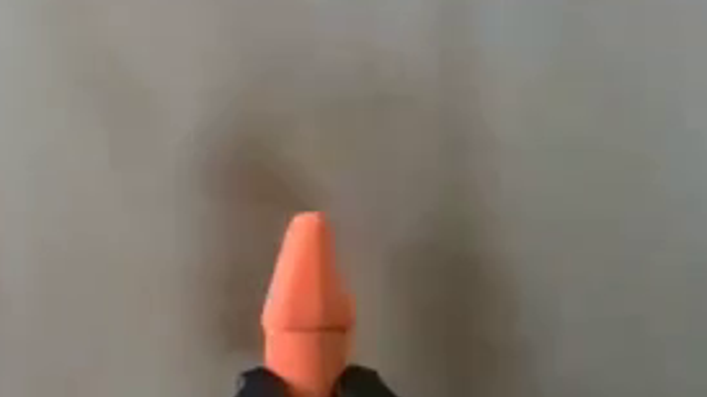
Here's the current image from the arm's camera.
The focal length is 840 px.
Can you tell if the pink pencil at (303, 308) is more than 5 centimeters away from the camera? Reply YES or NO. YES
How far is it from the spot at pixel (140, 274) over to the pink pencil at (303, 308), in cm? about 3.3 centimeters
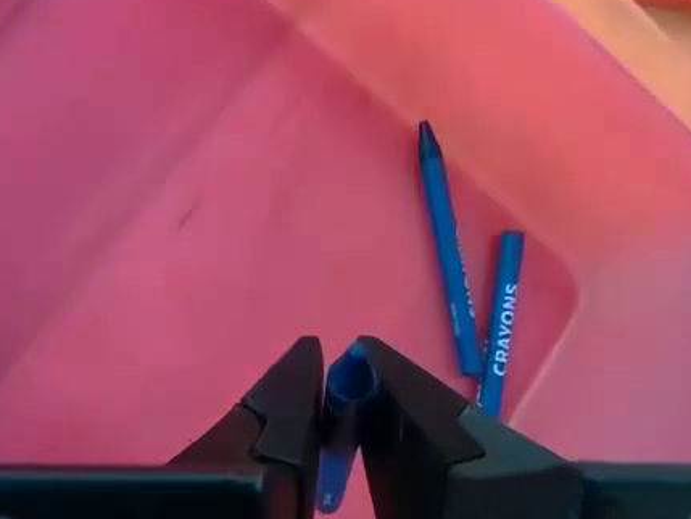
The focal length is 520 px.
Can you tell if the spot at pixel (587, 0) is more than 10 centimeters away from the camera? Reply YES or NO. YES
How far is it from the spot at pixel (385, 202) over to the blue crayon at (345, 376), in cm? about 9.7 centimeters
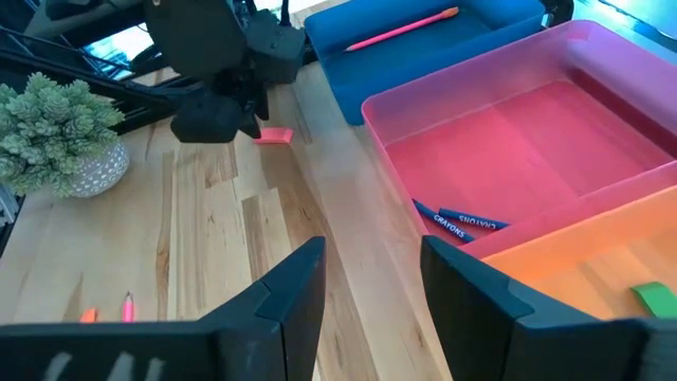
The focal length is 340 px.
Can you tell if the pink bin at (508, 127) is more than 30 centimeters away from the camera? Reply YES or NO. YES
How far is it from the pink bin at (508, 127) over to the green eraser at (655, 296), in cm? about 20.0 centimeters
